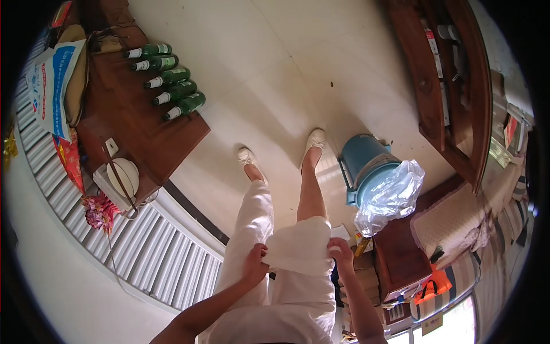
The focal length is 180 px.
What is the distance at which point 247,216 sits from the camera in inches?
26.87

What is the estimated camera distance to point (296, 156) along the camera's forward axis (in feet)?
2.799

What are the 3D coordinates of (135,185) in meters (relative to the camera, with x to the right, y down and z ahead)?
(-0.381, 0.039, 0.382)

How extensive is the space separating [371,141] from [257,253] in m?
0.662

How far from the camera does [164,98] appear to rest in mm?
503

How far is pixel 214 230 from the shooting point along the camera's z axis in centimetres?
119.7

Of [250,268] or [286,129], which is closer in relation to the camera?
[250,268]

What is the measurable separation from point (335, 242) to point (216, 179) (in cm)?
88.8

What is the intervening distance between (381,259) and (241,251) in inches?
32.52

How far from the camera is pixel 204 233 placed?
108.0cm

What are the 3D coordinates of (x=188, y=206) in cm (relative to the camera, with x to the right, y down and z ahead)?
(-55.2, 23.9, 106.7)

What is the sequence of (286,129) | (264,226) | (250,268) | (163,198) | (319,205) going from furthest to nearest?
(163,198)
(286,129)
(264,226)
(319,205)
(250,268)

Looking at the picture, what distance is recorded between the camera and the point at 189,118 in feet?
2.228

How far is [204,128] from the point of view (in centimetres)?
76.5

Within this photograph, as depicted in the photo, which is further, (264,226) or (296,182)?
(296,182)

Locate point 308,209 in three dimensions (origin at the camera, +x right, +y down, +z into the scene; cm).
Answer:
(12.9, 13.5, 60.1)

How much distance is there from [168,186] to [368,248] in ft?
4.814

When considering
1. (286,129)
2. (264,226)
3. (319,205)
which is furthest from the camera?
(286,129)

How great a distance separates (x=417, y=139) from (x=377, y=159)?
485 millimetres

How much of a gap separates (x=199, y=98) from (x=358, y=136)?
74.9cm

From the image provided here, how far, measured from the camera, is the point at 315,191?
0.662 metres

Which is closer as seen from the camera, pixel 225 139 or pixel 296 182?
pixel 225 139

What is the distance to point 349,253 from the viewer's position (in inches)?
16.22
